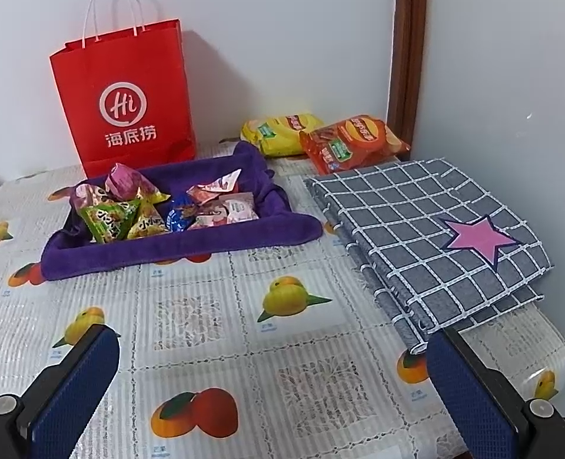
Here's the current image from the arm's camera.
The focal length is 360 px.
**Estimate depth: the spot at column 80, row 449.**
255 millimetres

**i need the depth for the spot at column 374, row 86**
787 millimetres

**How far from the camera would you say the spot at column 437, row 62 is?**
656 millimetres

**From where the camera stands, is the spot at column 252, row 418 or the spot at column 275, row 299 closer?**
the spot at column 252, row 418

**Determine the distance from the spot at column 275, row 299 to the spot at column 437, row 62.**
600 millimetres

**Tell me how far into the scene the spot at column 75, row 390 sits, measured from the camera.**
78 millimetres

